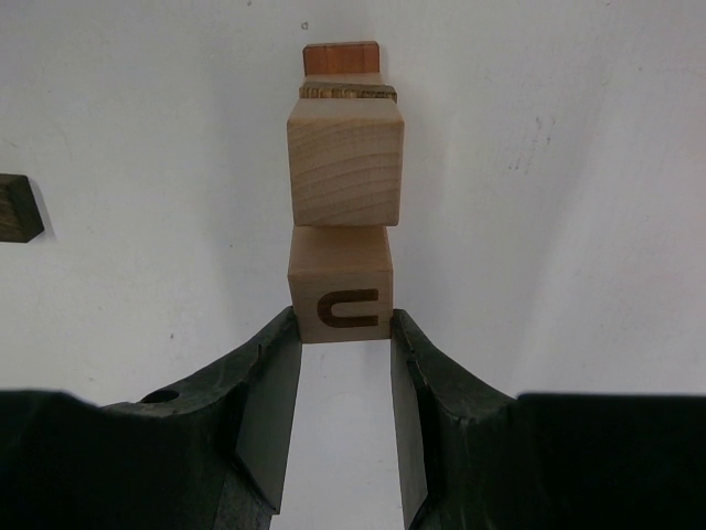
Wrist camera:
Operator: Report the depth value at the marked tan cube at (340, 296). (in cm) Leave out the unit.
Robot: 13.3
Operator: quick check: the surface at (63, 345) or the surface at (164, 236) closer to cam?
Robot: surface at (164, 236)
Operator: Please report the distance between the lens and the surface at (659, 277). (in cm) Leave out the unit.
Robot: 24.3
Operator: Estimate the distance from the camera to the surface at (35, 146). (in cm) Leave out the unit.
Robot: 19.6
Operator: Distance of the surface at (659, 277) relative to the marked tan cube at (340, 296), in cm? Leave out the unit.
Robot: 20.6
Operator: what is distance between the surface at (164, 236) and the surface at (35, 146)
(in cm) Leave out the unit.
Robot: 6.7
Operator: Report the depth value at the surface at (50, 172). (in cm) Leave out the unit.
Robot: 20.2
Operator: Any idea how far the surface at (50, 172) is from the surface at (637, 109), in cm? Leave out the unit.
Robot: 27.3
